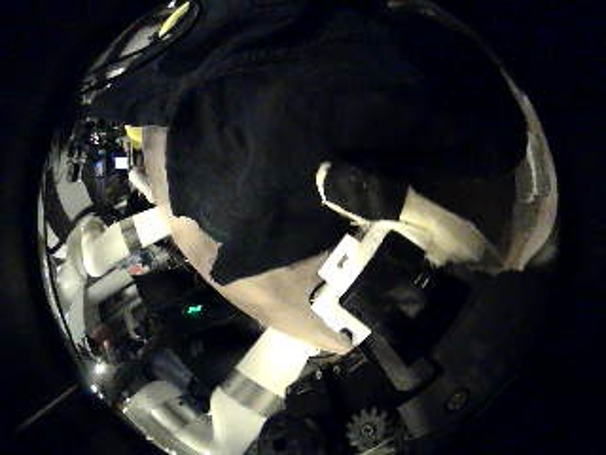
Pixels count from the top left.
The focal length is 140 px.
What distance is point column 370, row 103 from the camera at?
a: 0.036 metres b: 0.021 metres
a
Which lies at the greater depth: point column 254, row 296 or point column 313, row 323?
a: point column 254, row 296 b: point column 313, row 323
a
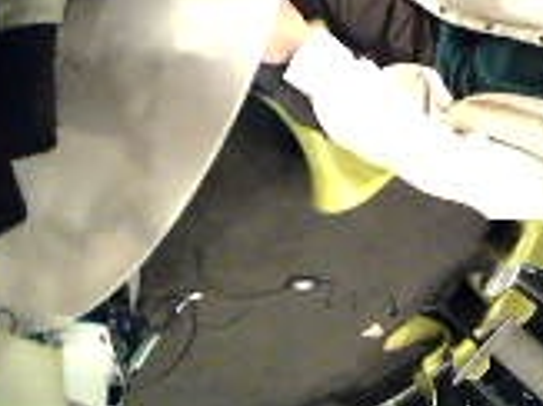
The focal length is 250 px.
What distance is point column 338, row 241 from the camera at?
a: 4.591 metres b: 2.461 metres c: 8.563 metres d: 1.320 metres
d
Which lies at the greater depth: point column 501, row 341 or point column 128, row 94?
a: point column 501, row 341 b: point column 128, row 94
a
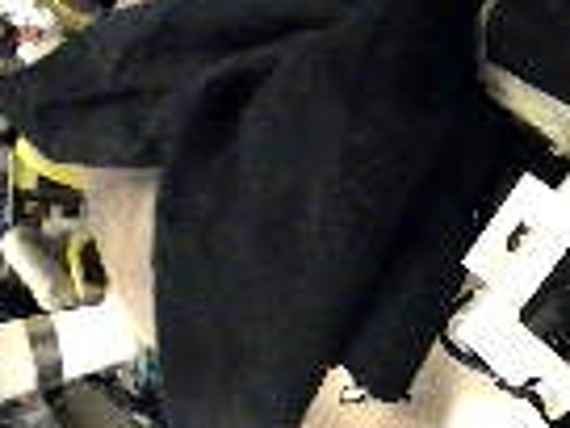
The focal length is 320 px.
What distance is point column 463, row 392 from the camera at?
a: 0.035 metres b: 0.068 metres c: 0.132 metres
c
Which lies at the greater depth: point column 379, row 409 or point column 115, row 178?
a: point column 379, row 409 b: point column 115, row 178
b
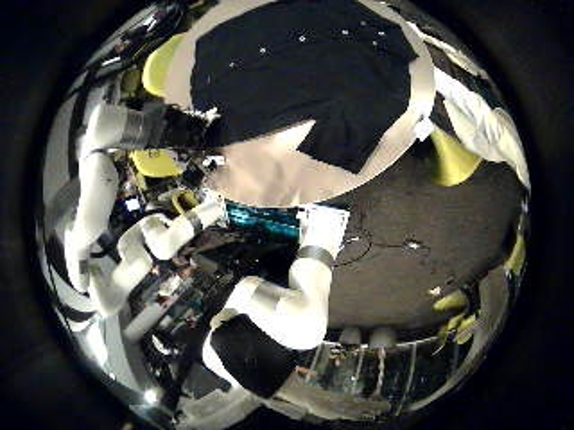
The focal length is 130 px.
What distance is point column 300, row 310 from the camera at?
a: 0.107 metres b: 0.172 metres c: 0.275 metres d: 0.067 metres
b
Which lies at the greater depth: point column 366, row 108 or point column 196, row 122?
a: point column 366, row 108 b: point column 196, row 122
b
